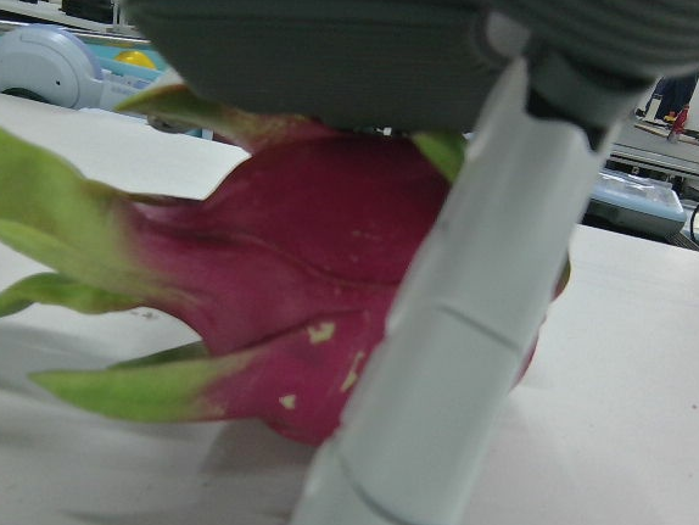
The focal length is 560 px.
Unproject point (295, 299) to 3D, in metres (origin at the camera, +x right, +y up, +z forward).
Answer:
(-0.013, -0.009, 0.134)

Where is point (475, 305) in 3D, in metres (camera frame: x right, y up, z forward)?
(0.015, -0.005, 0.067)

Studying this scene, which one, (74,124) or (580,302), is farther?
(74,124)

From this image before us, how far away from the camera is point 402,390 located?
0.067 meters

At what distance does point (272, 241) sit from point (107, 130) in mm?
413

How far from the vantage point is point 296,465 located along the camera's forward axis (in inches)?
6.81

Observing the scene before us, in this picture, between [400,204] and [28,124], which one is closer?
[400,204]

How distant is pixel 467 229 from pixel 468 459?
0.093 ft

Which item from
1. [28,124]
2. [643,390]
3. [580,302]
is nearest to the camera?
[643,390]

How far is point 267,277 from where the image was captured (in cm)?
13.3

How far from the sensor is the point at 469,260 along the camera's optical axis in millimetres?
68

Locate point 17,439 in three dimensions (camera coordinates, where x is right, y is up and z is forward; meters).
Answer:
(-0.095, -0.051, 0.161)

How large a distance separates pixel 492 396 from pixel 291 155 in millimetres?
78

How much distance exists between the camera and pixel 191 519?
0.148 m

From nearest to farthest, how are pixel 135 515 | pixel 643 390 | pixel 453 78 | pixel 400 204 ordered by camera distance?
pixel 453 78, pixel 400 204, pixel 135 515, pixel 643 390

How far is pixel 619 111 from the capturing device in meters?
0.070

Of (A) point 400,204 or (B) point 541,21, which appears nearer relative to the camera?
(B) point 541,21

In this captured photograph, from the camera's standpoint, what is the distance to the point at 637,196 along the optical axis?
2.072 feet

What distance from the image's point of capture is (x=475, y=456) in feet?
0.228

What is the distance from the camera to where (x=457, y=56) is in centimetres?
8.5

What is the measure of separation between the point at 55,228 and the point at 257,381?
5.8cm

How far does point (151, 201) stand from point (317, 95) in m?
0.057
